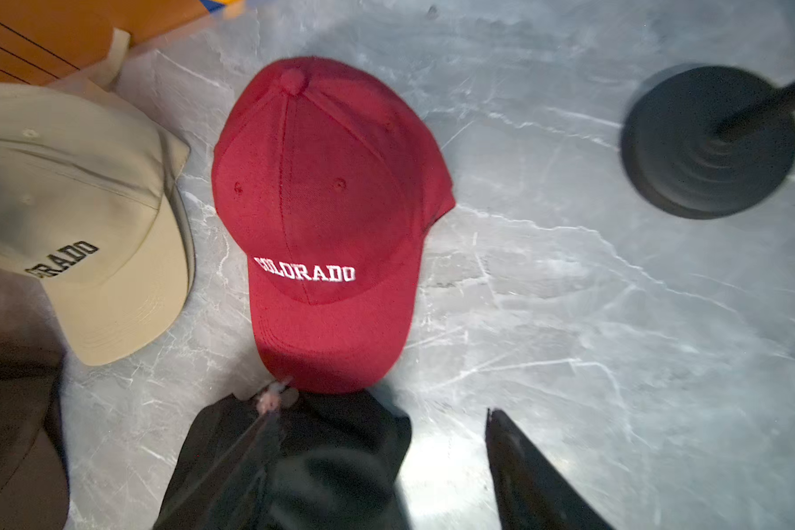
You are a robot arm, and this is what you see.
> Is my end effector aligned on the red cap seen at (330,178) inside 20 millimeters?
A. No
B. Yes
A. No
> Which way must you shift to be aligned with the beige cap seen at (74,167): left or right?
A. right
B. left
B. left
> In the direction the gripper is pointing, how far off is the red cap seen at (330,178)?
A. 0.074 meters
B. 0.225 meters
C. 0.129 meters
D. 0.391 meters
C. 0.129 meters
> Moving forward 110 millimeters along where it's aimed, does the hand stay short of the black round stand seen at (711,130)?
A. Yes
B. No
A. Yes
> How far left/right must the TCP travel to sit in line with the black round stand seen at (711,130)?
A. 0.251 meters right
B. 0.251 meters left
A. 0.251 meters right
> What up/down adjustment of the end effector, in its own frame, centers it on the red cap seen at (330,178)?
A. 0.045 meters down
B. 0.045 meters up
B. 0.045 meters up
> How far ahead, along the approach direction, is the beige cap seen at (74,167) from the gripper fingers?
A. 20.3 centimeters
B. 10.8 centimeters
A. 20.3 centimeters
